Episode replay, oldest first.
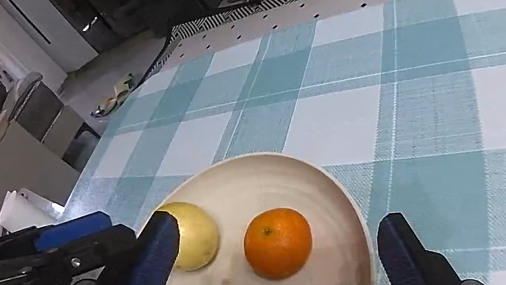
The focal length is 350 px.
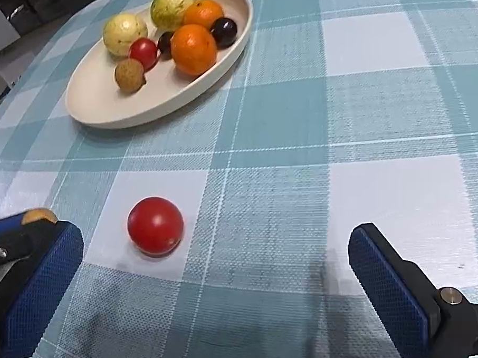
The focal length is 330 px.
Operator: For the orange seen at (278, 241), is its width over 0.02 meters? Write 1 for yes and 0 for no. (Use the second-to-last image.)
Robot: 1
